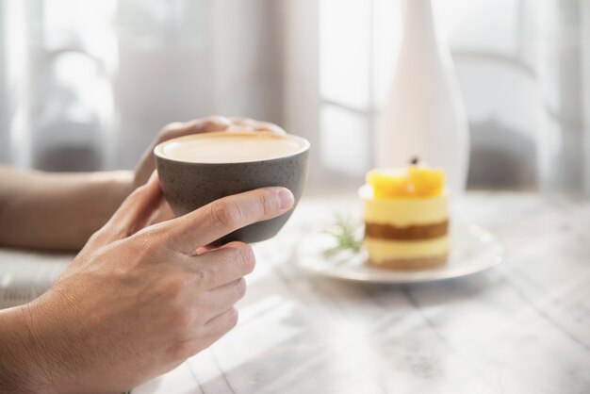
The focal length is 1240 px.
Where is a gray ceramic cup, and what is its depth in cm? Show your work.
Pixel: (231, 180)
Endpoints: (159, 178), (304, 180)
Apparent size = √((304 − 159)² + (180 − 178)²) = 145 px
Real size ≈ 9.0 cm
Depth = focal length × real size / apparent size = 1240 × 9.0 / 145 = 77.0 cm
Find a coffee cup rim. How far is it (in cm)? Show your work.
Pixel: (233, 132)
Endpoints: (154, 149), (308, 141)
Apparent size = √((308 − 154)² + (149 − 141)²) = 154 px
Real size ≈ 10.0 cm
Depth = focal length × real size / apparent size = 1240 × 10.0 / 154 = 80.5 cm
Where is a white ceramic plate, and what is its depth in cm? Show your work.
Pixel: (356, 269)
Endpoints: (298, 263), (501, 255)
Apparent size = √((501 − 298)² + (263 − 255)²) = 203 px
Real size ≈ 16.6 cm
Depth = focal length × real size / apparent size = 1240 × 16.6 / 203 = 101.4 cm
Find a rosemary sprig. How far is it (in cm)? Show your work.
Pixel: (344, 237)
Endpoints: (343, 251), (345, 217)
Apparent size = √((345 − 343)² + (251 − 217)²) = 34 px
Real size ≈ 2.9 cm
Depth = focal length × real size / apparent size = 1240 × 2.9 / 34 = 105.8 cm
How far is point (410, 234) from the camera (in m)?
0.98
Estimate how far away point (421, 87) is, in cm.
108.8
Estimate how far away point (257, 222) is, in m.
0.78
